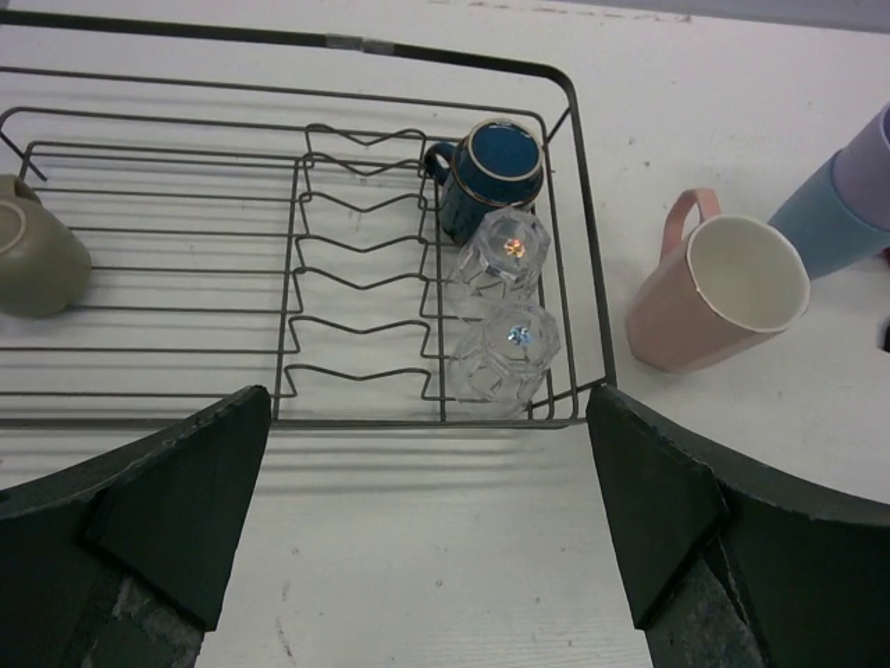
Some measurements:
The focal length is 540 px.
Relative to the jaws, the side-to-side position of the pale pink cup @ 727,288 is 0.201 metres to the right.
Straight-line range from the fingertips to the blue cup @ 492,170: 0.236 metres.
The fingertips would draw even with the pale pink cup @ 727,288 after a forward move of 0.195 metres.
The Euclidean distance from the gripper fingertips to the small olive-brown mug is 0.302 metres.
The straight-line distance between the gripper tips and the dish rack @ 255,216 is 0.334 metres.
